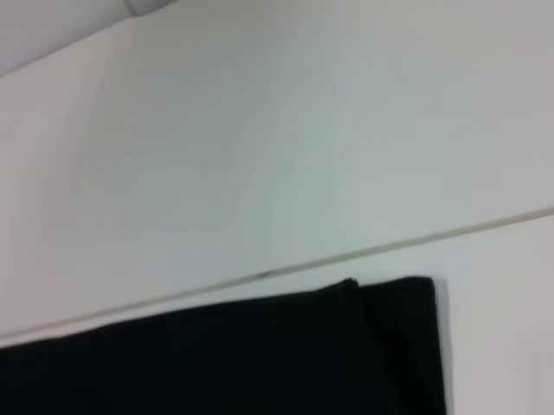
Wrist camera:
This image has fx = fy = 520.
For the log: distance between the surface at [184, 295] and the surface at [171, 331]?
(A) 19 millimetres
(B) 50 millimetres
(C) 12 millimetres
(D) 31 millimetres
(D) 31 millimetres
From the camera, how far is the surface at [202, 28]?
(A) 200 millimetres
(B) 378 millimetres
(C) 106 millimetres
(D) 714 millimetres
(D) 714 millimetres
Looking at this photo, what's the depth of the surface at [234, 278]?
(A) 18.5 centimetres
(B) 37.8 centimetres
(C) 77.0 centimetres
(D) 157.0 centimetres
(B) 37.8 centimetres
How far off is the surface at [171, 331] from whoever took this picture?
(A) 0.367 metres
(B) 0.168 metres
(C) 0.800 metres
(A) 0.367 metres
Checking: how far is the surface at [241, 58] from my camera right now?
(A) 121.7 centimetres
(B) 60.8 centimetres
(B) 60.8 centimetres
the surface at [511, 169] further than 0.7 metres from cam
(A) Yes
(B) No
(B) No
